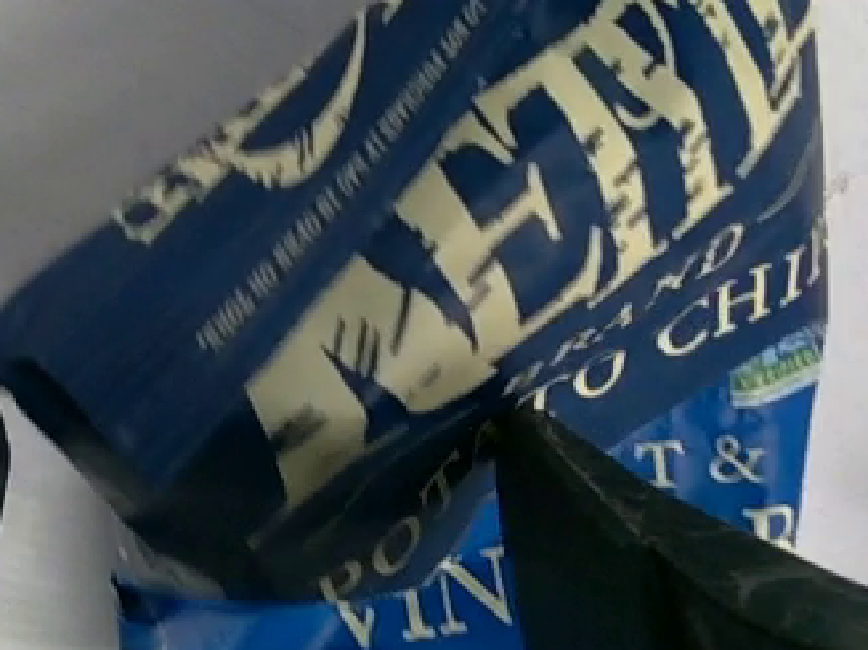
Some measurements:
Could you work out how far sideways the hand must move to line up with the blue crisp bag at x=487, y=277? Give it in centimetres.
right: 2.7 centimetres
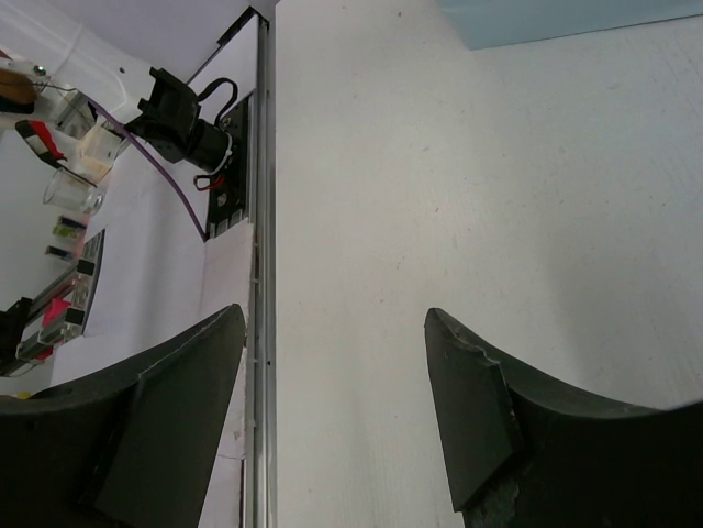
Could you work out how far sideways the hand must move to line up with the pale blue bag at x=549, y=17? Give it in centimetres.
right: 15.4 centimetres
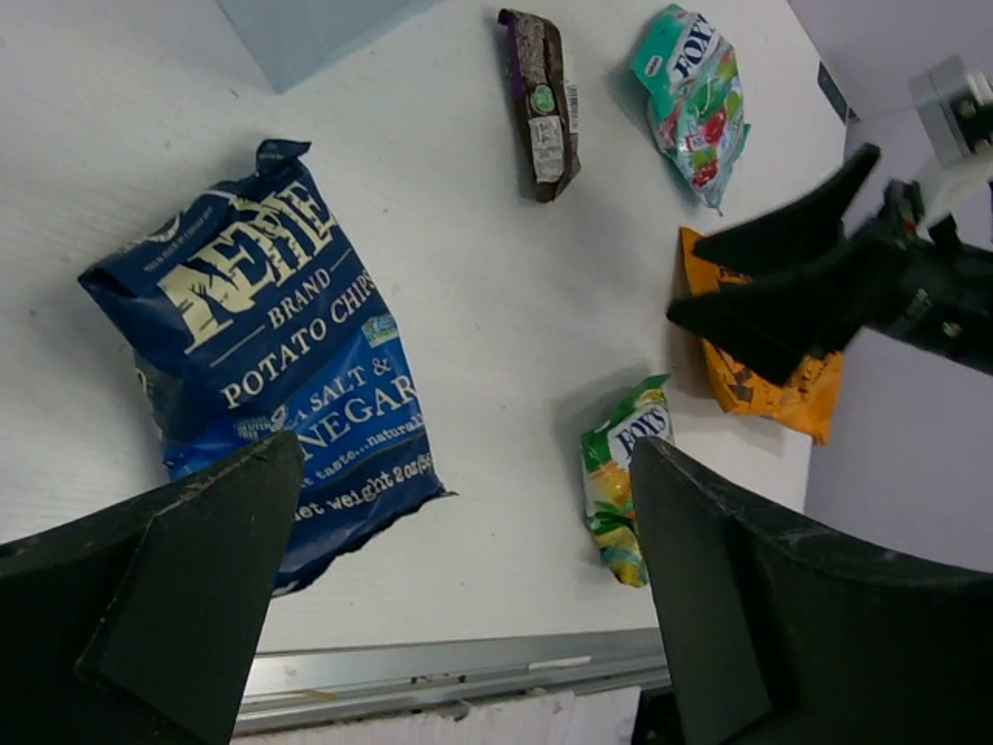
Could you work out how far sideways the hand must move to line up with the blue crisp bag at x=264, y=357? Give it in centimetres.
left: 8.5 centimetres
